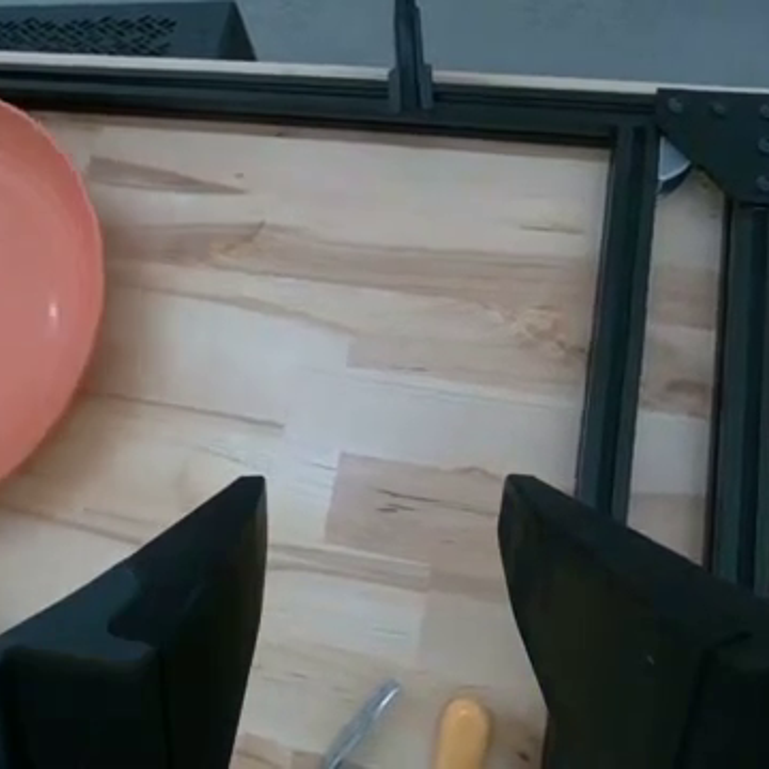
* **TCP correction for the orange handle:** Right by 1.9 inches, down by 6.9 inches.
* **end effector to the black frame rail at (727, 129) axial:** 10.2 inches.
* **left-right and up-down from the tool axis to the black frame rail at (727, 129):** Right by 7.3 inches, up by 2.2 inches.
